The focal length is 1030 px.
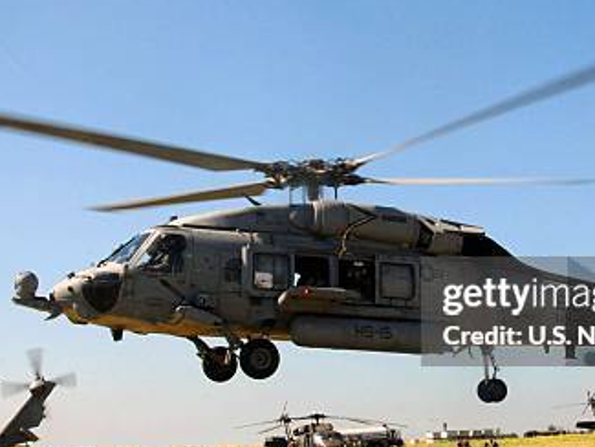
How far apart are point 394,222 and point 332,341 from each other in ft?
10.7

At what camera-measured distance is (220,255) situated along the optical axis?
79.2 ft

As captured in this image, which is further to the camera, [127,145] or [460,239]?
[460,239]

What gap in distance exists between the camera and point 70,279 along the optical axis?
23.7 meters

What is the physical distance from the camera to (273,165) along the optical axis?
2474 centimetres

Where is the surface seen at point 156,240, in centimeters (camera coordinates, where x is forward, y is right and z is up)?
(2401, -327, -40)

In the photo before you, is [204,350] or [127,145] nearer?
[127,145]

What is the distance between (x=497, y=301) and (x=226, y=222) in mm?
6989

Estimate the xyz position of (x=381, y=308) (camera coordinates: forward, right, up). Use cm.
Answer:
(2483, 203, -205)

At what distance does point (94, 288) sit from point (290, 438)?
147ft

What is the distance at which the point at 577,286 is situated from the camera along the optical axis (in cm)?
2634

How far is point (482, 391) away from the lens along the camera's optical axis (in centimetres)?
2558

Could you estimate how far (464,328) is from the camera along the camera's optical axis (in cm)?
2524

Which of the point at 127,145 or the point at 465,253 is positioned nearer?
the point at 127,145

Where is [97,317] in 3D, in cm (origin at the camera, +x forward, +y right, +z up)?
(2344, -450, -213)

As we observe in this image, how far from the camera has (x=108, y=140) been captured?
2103 cm

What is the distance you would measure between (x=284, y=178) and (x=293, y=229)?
52.8 inches

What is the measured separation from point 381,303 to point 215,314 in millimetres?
4019

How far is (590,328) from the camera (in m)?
26.1

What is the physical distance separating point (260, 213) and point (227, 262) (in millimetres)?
1510

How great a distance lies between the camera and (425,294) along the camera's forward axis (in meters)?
25.2
